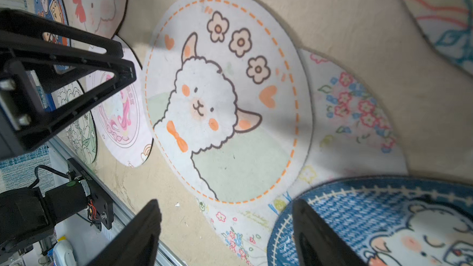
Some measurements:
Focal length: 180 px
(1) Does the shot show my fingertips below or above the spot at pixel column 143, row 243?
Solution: Above
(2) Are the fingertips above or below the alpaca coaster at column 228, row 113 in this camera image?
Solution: Below
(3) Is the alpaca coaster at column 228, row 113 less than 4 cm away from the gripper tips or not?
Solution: Nope
